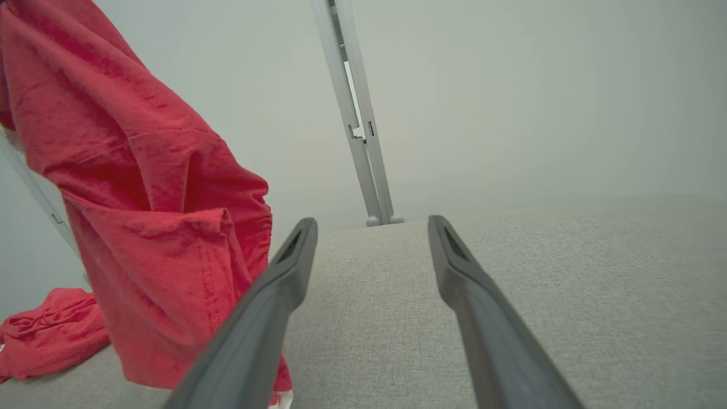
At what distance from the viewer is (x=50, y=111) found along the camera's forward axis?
5.98 inches

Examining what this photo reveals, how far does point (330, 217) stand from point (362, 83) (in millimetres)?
378

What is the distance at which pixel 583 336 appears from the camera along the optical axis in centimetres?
21.8

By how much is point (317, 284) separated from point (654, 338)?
1.041ft

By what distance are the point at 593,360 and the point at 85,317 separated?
56.2 centimetres

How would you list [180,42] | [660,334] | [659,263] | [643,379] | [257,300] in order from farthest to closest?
[180,42], [659,263], [660,334], [643,379], [257,300]

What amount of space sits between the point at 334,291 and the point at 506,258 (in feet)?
0.665

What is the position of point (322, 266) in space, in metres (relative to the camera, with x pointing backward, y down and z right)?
(-0.388, 0.088, -0.057)

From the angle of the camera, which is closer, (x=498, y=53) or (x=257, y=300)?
(x=257, y=300)

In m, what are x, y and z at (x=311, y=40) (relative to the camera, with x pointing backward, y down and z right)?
(-0.642, -0.376, -0.120)

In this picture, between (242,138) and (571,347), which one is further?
(242,138)

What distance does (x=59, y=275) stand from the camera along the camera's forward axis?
0.856 meters

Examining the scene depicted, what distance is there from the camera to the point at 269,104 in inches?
28.30

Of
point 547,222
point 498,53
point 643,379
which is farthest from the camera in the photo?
point 498,53

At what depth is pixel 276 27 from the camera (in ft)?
2.108

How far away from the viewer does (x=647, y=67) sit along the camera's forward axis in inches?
21.21

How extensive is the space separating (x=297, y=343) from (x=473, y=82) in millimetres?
608

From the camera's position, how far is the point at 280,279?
0.081 m

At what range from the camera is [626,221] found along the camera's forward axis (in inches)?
13.30

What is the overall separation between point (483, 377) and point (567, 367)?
0.203 m

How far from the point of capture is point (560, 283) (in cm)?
26.9

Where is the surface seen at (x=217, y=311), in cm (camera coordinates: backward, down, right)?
(-14.9, 5.8, -7.8)

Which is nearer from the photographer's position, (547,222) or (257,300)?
(257,300)
